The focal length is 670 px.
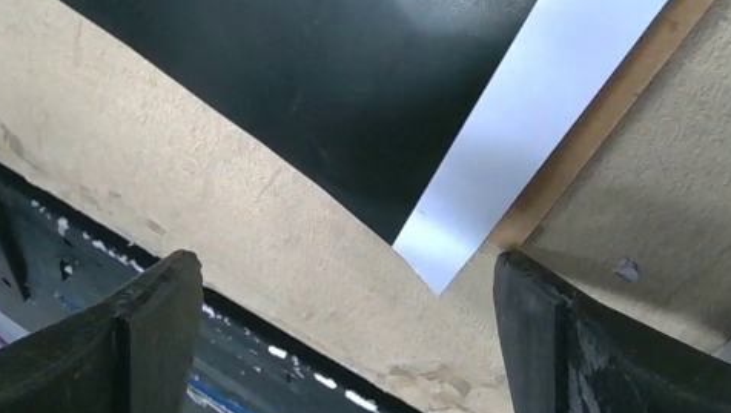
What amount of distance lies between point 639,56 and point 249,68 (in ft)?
0.290

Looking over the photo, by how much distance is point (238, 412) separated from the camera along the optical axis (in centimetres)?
28.8

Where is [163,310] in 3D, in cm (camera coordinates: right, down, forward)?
(-3.6, 1.9, 11.8)

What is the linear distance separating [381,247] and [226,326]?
98 mm

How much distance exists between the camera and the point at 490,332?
0.576 ft

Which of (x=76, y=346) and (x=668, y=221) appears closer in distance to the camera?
(x=76, y=346)

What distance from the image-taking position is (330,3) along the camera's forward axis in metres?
0.134

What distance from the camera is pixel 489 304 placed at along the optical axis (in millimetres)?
169

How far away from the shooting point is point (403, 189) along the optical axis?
15.7cm

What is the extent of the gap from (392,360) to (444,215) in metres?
0.072

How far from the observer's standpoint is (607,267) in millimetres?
142

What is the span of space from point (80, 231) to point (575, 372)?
225 millimetres

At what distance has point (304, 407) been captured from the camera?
255 millimetres

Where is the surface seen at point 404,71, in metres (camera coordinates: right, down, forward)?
(0.008, -0.027, 0.135)

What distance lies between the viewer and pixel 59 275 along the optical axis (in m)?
0.305

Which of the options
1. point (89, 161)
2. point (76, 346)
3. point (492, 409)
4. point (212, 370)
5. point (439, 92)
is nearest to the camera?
point (76, 346)

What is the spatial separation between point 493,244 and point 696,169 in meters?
0.050

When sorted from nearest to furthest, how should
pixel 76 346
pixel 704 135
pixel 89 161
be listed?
pixel 76 346, pixel 704 135, pixel 89 161

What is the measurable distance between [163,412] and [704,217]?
104mm

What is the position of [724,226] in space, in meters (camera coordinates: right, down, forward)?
(0.065, 0.004, 0.121)

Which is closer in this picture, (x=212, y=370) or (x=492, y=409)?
(x=492, y=409)

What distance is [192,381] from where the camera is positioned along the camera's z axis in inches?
11.60

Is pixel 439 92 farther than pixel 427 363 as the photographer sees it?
No
